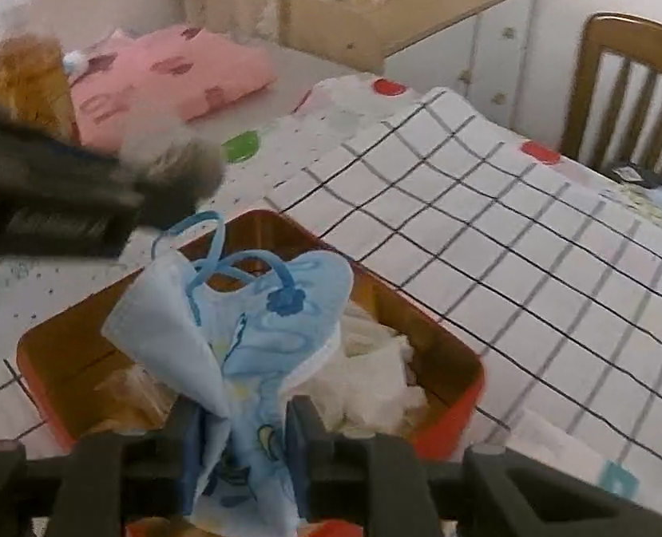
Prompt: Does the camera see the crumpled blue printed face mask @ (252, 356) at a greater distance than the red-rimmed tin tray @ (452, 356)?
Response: No

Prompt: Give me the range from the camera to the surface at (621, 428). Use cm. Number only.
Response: 33.1

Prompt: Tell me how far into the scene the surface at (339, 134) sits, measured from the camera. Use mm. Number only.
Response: 552

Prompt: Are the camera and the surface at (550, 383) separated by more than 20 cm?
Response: Yes

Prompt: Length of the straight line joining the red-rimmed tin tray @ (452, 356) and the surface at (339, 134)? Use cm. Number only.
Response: 30.8

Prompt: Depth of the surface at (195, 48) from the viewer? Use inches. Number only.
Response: 25.2

